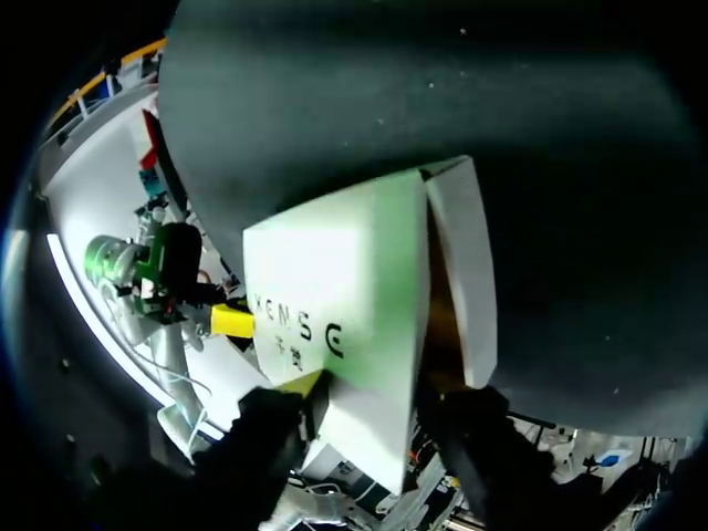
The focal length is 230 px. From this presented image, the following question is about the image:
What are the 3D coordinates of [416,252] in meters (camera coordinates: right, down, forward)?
(0.015, -0.009, 0.072)

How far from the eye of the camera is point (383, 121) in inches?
3.52

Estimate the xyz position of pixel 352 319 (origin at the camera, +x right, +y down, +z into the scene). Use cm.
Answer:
(-0.7, 1.6, 9.8)

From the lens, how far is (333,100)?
9.4cm

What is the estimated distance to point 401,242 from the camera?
0.246ft

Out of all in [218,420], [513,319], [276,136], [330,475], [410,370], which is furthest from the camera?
[330,475]

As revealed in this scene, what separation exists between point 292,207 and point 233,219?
0.20m

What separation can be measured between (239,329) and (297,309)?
97mm

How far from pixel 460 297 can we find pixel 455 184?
41 millimetres

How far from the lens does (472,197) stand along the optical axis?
8.0 cm

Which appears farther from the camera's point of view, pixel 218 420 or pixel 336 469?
pixel 336 469

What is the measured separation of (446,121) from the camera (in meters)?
0.07

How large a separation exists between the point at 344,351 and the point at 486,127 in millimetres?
115

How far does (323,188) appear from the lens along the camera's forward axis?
147mm

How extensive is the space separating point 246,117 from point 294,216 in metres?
0.12

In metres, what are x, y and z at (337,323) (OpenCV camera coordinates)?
(-0.014, 0.019, 0.106)

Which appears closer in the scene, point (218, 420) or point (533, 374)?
point (533, 374)

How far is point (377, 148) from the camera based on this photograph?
4.03 inches

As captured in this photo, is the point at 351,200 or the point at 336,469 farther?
the point at 336,469

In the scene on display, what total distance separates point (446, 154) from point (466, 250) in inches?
1.70

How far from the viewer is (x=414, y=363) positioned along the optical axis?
80 mm

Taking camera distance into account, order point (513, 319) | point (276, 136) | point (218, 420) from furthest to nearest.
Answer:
point (218, 420), point (276, 136), point (513, 319)

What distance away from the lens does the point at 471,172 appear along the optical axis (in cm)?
7.9
